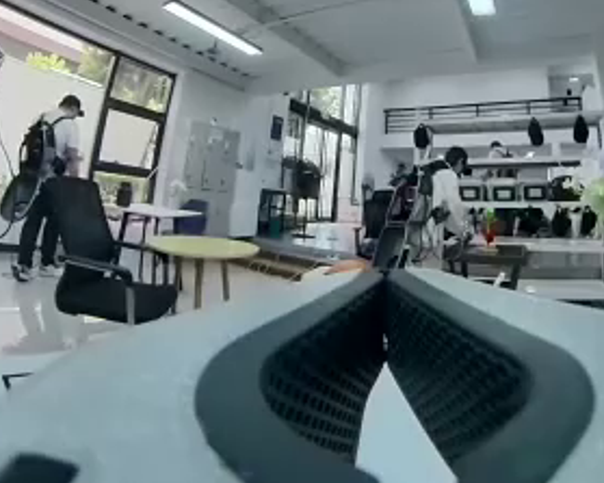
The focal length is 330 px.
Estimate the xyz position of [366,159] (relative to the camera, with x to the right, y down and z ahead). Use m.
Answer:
(0.972, -1.223, 4.857)

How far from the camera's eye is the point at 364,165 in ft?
16.007

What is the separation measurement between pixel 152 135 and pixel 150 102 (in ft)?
1.533

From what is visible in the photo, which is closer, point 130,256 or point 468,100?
point 130,256

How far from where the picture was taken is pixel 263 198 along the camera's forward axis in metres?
5.501

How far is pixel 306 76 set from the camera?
4.351 m

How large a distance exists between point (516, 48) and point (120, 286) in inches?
167.00

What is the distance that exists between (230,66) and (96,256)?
401.0 centimetres

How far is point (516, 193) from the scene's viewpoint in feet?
9.024

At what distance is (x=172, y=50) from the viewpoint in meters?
4.035

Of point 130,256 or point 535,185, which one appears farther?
point 130,256

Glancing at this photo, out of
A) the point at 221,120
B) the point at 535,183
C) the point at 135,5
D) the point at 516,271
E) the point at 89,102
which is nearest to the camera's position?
the point at 516,271

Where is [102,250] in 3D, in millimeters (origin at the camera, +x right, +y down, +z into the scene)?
(-1091, 106, 1833)

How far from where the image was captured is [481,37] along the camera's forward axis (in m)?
2.773

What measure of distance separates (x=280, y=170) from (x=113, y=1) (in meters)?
3.339

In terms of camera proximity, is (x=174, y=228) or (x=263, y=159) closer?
(x=174, y=228)

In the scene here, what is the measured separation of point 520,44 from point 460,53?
767 millimetres

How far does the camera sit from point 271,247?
486.4cm

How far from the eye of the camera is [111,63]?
3796mm

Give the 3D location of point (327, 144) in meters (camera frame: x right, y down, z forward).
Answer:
(0.366, -1.458, 4.876)

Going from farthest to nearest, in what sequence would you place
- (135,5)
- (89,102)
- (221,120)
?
(221,120) → (89,102) → (135,5)

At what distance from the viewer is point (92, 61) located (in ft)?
11.853

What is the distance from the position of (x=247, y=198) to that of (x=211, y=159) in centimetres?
92.7
